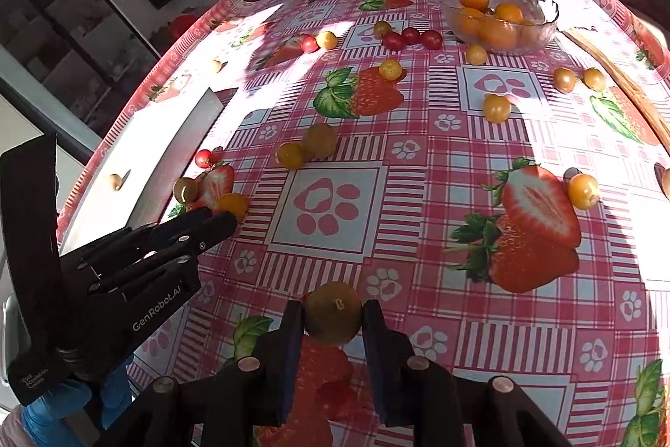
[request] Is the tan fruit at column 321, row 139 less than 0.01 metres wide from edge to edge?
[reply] no
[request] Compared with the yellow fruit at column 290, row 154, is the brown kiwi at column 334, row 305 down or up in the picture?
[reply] down
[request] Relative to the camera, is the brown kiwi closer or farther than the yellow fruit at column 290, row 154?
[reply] closer
